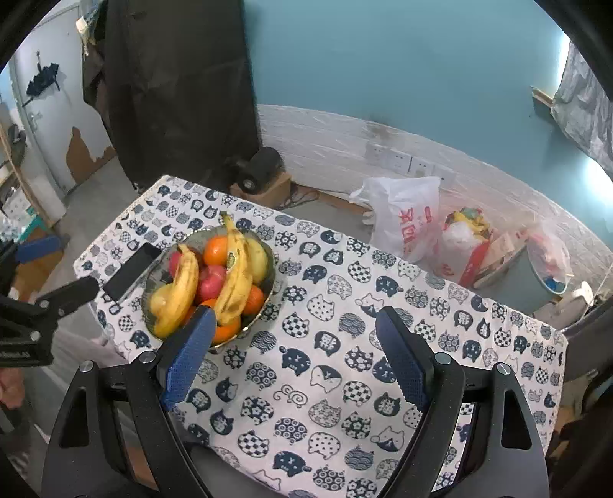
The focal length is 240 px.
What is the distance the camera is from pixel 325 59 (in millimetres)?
607

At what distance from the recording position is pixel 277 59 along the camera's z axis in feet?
2.24

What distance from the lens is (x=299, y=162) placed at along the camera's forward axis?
1003mm

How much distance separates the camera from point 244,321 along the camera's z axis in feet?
1.01

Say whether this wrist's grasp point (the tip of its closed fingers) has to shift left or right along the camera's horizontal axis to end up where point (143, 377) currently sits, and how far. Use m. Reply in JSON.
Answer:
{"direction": "left", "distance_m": 0.054}

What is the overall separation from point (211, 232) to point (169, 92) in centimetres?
51.4

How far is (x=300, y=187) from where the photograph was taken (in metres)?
1.10

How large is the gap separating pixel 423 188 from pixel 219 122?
773 mm

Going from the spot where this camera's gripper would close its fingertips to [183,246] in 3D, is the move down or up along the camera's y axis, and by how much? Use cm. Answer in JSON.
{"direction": "up", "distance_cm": 3.8}

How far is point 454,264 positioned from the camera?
2.012 feet

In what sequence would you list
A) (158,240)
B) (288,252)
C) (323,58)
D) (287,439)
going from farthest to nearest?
(323,58), (158,240), (288,252), (287,439)

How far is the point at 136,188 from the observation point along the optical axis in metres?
1.17

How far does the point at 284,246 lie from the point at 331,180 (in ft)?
2.11

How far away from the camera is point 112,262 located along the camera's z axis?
0.45 m

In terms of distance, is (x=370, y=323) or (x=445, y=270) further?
(x=445, y=270)

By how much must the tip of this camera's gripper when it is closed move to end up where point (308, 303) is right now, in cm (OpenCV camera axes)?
(1.7, 4.6, 21.3)

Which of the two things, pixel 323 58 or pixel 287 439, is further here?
pixel 323 58

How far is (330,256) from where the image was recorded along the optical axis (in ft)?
1.29

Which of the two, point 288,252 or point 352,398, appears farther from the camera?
point 288,252

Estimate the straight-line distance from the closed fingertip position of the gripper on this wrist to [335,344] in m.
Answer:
0.22

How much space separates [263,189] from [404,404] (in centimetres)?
90.0

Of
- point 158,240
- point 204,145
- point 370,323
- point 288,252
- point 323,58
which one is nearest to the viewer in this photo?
point 370,323

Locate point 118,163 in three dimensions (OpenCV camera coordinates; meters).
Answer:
(-1.761, -0.838, 1.737)

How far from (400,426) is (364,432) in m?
0.05

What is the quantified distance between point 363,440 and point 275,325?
21.2 centimetres

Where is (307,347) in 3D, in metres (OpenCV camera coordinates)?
(0.015, 0.137, 0.308)

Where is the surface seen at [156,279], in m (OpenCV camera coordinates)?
(-0.262, 0.060, 0.387)
